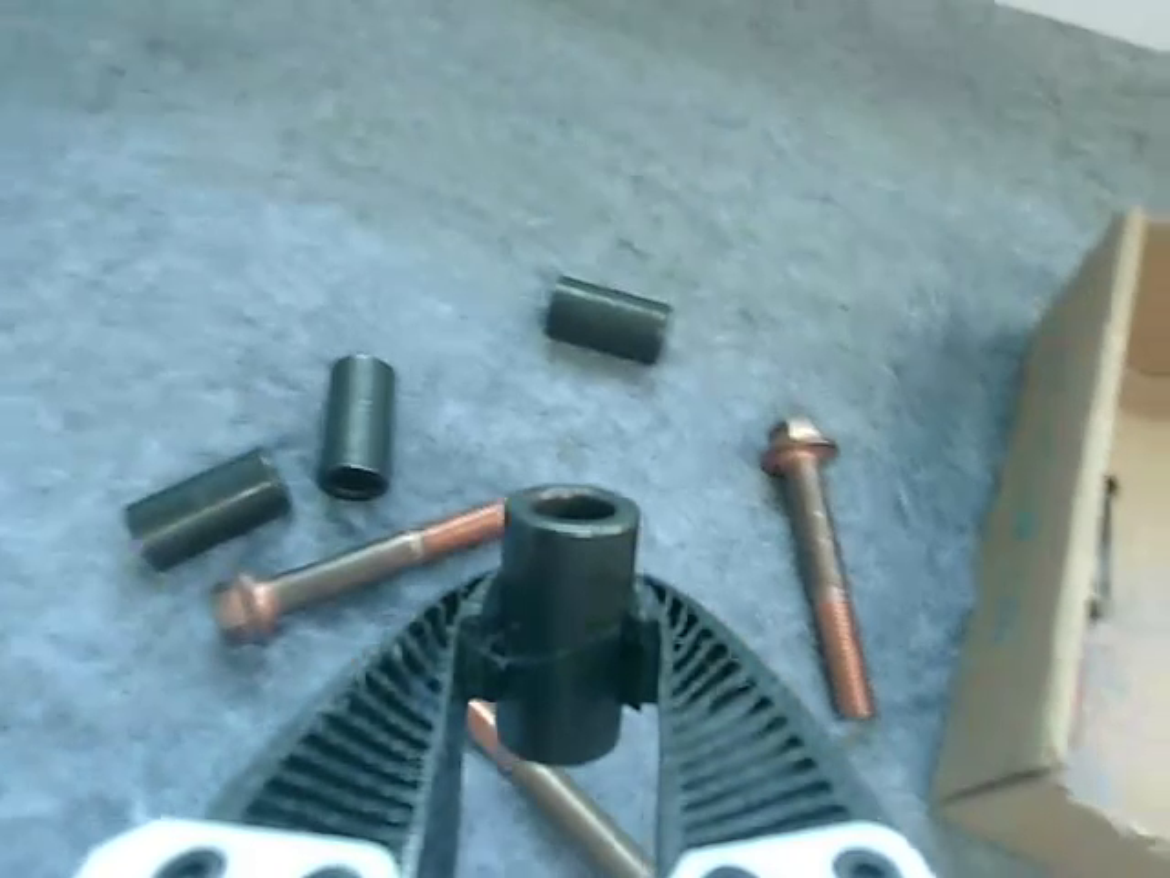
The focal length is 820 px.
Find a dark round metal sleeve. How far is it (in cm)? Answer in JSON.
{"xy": [359, 406], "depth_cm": 21.0}
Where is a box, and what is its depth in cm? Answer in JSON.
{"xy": [1053, 760], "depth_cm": 14.0}
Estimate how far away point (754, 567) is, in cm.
21.1
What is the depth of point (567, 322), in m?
0.234
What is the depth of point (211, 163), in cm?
27.3
